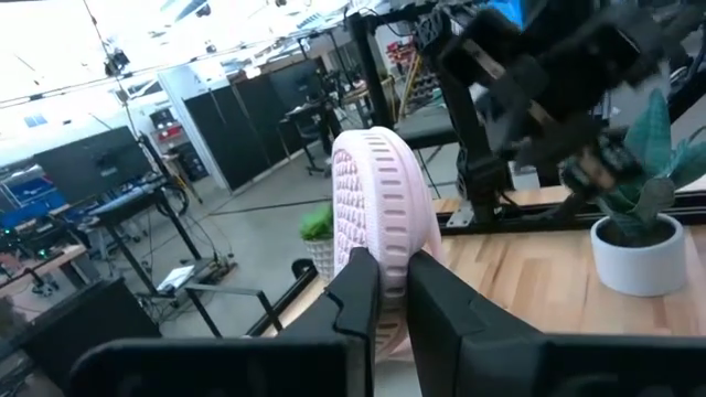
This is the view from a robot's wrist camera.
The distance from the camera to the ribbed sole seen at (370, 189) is 4.1 inches.
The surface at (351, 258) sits 3.8 inches from the camera.
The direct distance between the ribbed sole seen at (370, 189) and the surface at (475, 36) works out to 10.5 inches.
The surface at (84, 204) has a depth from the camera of 104.5 inches.
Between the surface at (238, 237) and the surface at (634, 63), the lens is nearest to the surface at (634, 63).
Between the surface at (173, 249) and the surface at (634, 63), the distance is 165.8 inches.
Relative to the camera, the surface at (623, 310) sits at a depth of 18.2 inches.
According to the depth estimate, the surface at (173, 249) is 150.3 inches from the camera.
